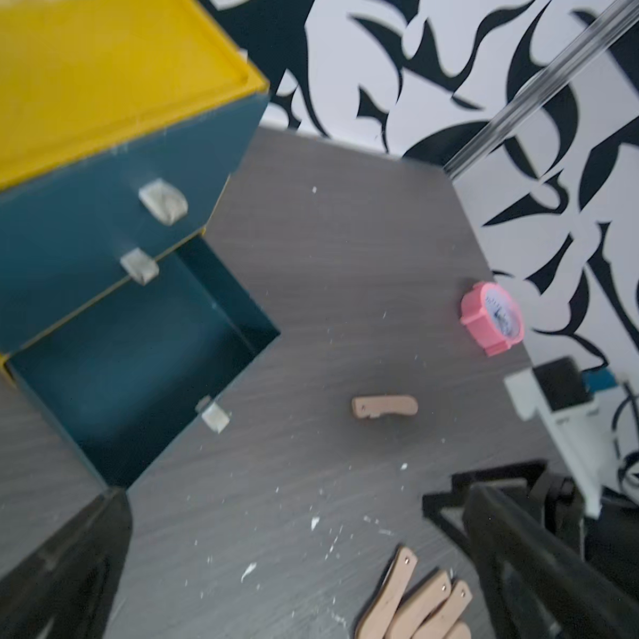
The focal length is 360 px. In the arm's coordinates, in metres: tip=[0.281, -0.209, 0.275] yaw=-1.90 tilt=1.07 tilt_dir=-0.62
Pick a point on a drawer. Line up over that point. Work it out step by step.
Drawer: pixel (35, 245)
Where the gripper would land: (144, 526)
Offset right in the image ≈ -0.095 m
Offset up in the image ≈ 0.101 m
Image right, in the arm's axes = (cos(yaw), sin(yaw)) = (cos(-1.90), sin(-1.90)) = (-0.323, -0.946)
Image up, in the arm's axes = (-sin(yaw), cos(yaw)) = (0.946, -0.323)
Move = offset right × image right + offset up × image up = -0.095 × (-0.323, -0.946) + 0.101 × (0.946, -0.323) = (0.126, 0.057) m
New position = tip + move = (0.281, -0.209) + (0.126, 0.057) = (0.407, -0.152) m
Distance to move = √(0.126² + 0.057²) = 0.138 m
Lined up already (within 0.02 m)? 0.138 ≥ 0.02, so no
